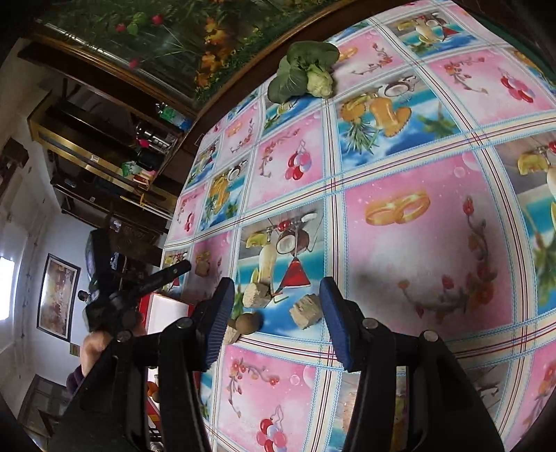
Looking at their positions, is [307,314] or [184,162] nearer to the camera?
[307,314]

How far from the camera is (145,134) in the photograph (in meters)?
1.491

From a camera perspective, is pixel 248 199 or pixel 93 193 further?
pixel 93 193

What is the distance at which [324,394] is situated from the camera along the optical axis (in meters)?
0.123

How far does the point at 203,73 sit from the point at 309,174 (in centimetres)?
127.8

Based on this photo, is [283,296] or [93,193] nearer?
[283,296]

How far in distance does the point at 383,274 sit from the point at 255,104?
0.428 meters

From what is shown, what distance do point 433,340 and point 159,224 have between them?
4.015 meters

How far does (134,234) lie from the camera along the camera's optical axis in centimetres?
355.8

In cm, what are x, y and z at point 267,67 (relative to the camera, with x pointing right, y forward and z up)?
(-4.6, 90.3, 86.1)

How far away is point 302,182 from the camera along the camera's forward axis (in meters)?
0.230

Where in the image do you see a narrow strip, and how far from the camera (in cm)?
(163, 306), 36.6 cm

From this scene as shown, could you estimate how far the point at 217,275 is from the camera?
284 mm

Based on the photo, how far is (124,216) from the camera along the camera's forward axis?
304.7 centimetres

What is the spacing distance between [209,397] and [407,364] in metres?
0.254

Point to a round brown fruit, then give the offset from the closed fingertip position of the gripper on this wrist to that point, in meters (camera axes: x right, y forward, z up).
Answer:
[248,322], offset (-0.026, 0.058, -0.051)

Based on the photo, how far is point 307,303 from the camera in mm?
144

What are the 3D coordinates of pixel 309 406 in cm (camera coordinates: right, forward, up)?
(2.7, 12.5, -14.1)

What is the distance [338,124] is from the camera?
22.2 centimetres
